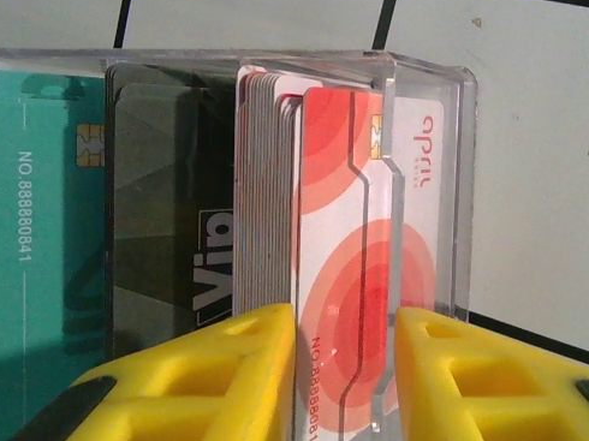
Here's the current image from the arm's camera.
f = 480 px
(1) Horizontal alignment with the teal card located at 15,227 requires moving which way, left or right?
Solution: Going by the photo, left.
(2) In the approach direction, what's the distance between the fingertips and the teal card located at 15,227 in centimetres?
Solution: 2.4cm more.
(3) If the end effector travels 1cm straight along where it's pointed, does it stop short of the red card located at 339,227? (Y/N)
Solution: Y
(4) Need the left-right offset of the red card located at 339,227 wrt the fingertips. Use centimetres.
Solution: Estimate: 0.1cm left.
